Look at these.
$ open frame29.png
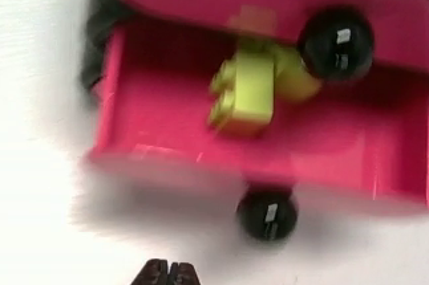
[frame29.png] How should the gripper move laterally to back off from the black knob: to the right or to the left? left
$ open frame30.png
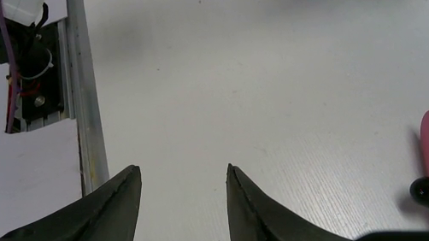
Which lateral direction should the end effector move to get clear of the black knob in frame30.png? left
